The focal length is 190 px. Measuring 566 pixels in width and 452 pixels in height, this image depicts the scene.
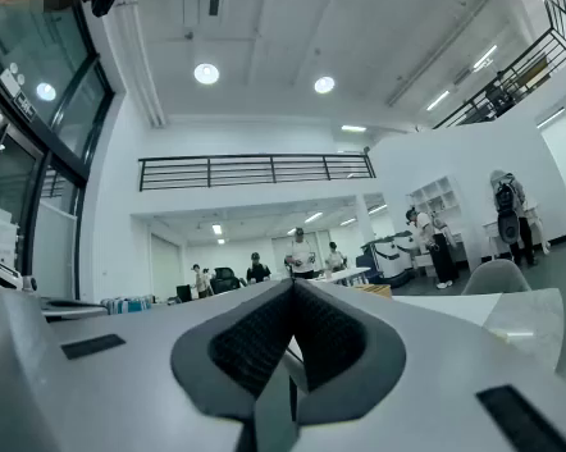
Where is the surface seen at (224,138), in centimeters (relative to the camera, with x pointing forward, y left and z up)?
(455.1, 154.0, 219.3)

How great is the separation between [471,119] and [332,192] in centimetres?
444.2

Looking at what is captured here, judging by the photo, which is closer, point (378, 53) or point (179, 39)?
point (179, 39)

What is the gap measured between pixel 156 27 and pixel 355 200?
6.453 metres

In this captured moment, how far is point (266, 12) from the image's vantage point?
8.815ft

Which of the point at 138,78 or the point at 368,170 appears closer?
the point at 138,78

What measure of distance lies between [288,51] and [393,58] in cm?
342.3

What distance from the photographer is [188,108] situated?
4.327m

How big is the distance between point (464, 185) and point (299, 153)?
4022 millimetres

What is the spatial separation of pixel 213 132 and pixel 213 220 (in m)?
2.364

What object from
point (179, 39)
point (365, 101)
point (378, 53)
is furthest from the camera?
point (365, 101)

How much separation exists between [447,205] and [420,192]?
2.350ft

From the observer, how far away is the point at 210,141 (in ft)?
14.553

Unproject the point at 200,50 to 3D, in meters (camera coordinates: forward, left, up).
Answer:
(3.281, 2.106, 4.069)

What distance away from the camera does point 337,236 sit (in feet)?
30.005

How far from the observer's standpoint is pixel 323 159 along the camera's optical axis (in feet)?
16.607

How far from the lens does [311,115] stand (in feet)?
17.134

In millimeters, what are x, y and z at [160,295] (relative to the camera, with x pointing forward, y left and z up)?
(5130, 3484, -2087)

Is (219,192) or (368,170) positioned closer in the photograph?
(219,192)

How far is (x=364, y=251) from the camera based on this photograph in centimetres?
429.4

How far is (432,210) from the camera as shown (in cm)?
356.8

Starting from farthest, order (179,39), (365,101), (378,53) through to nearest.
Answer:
(365,101), (378,53), (179,39)

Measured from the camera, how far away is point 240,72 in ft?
13.906
